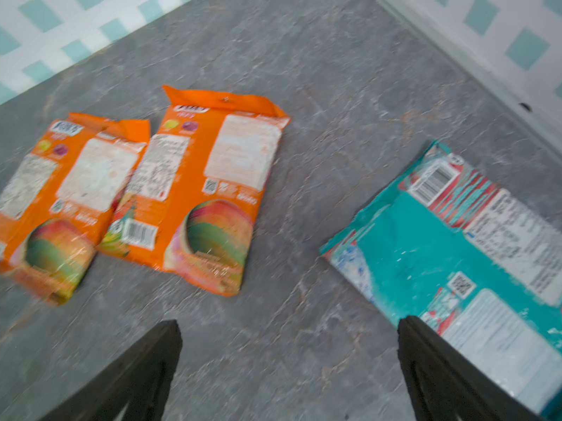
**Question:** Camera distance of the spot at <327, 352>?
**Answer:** roughly 17.5 centimeters

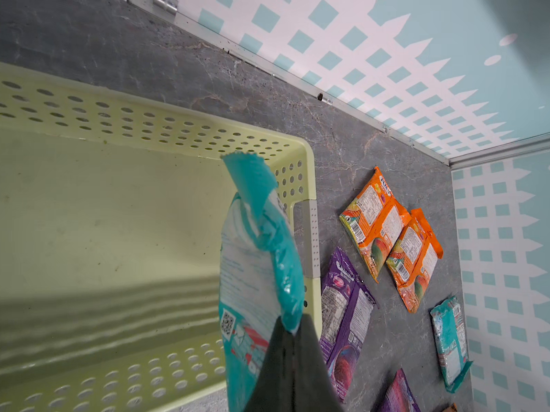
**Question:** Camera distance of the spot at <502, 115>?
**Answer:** roughly 47.7 centimeters

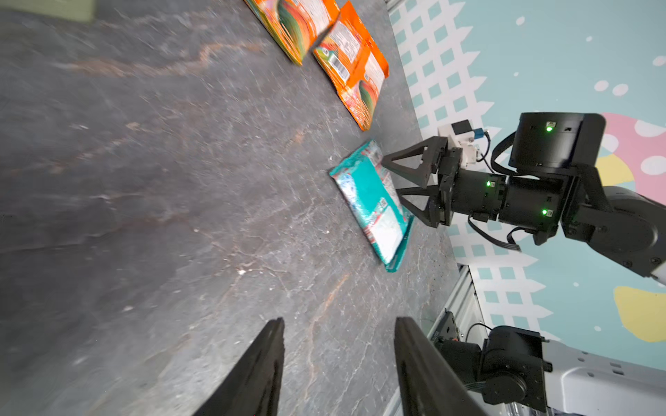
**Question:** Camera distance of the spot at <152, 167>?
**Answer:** roughly 16.6 centimeters

